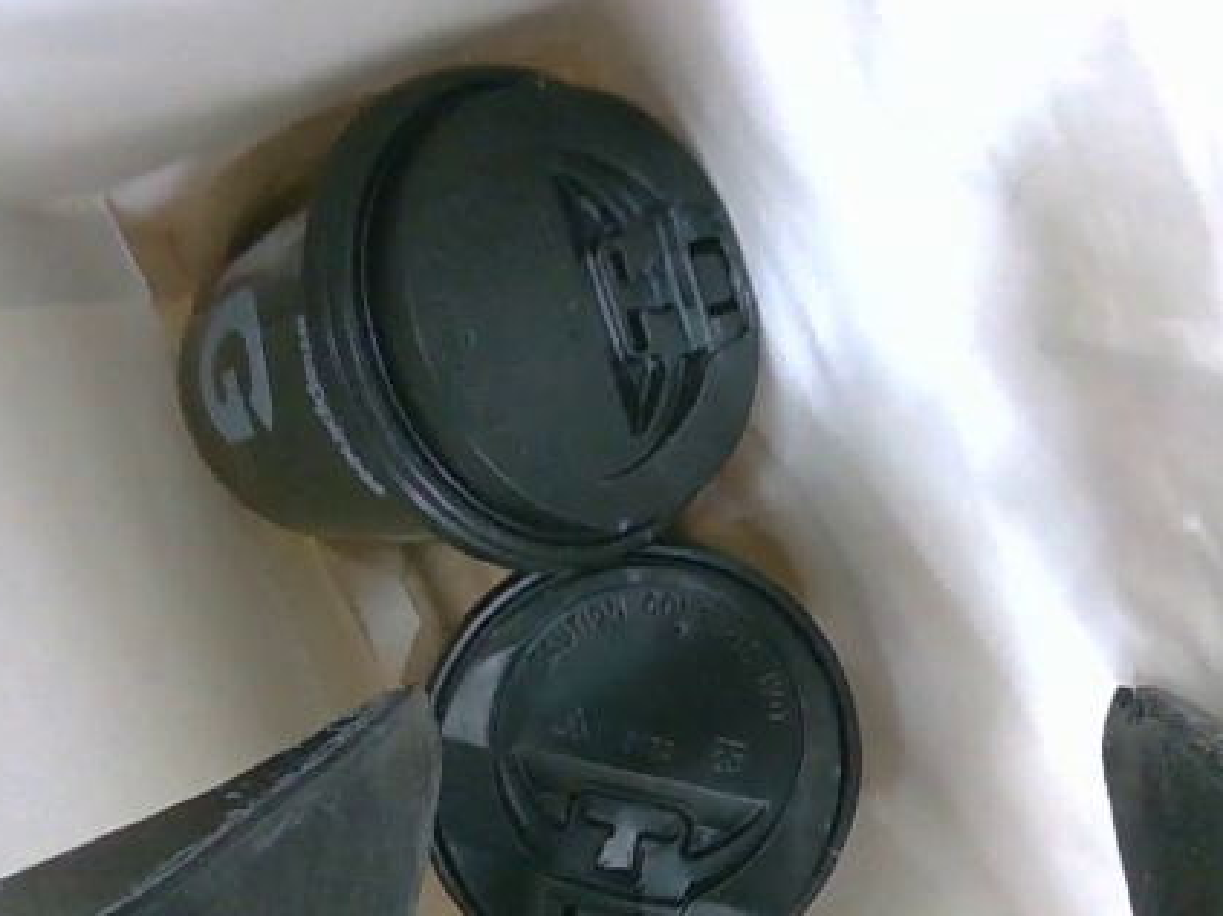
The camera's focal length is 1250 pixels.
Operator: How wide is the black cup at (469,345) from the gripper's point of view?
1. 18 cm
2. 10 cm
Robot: 2.
